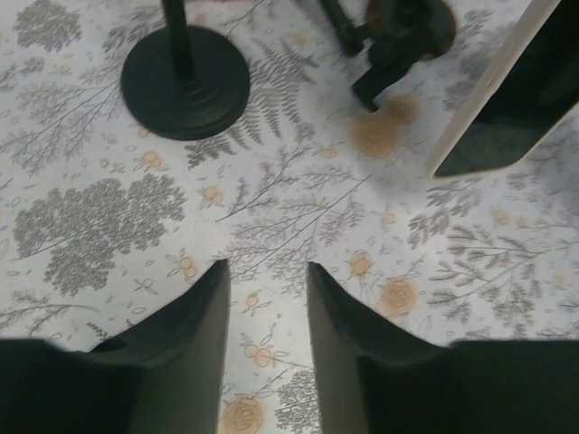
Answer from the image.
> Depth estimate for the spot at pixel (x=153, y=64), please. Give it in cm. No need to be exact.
33cm.
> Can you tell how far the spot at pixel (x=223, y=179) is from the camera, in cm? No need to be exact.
32cm.
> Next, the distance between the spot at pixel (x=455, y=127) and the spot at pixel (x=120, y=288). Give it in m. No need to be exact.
0.25m.
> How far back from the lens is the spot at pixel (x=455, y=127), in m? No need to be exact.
0.23m.
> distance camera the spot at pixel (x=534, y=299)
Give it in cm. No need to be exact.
32cm.
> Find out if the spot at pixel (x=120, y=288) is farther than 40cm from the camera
No.
